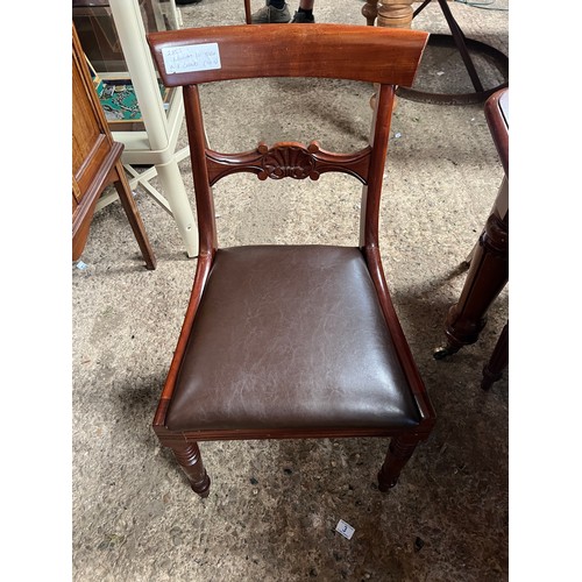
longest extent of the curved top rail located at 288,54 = 46 cm
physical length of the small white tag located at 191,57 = 9 cm
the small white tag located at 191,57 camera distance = 111 cm
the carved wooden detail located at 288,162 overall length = 30 cm
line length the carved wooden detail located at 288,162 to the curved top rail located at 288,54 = 19 cm
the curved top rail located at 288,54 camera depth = 112 cm
